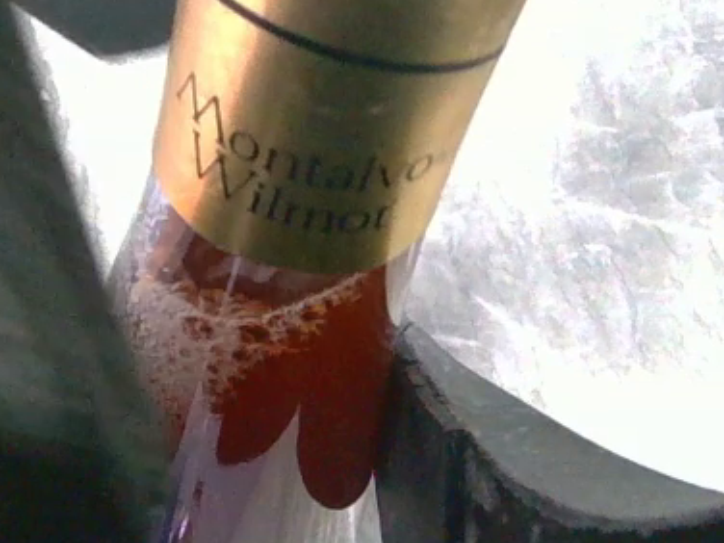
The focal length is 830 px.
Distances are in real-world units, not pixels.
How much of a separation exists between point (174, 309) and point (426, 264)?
189 millimetres

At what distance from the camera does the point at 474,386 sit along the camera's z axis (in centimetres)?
10.4

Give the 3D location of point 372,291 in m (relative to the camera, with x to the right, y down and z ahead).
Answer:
(0.001, 0.002, 0.097)

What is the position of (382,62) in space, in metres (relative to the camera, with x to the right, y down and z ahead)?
(0.002, -0.019, 0.074)

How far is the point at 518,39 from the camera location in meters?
0.269

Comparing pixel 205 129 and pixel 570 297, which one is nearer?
pixel 205 129

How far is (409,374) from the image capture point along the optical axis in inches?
4.40

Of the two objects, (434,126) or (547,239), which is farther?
(547,239)

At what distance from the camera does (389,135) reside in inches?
3.12

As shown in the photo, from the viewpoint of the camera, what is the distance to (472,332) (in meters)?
0.272

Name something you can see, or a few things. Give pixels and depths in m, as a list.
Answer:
- wine bottle [324,39]: 0.073 m

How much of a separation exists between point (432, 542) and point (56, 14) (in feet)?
0.268

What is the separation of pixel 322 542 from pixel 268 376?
0.034m

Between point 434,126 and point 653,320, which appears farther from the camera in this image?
point 653,320

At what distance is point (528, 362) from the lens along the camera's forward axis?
26.4cm

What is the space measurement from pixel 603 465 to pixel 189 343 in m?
0.045

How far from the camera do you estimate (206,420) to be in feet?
0.329

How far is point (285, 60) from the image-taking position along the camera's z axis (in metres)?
0.074
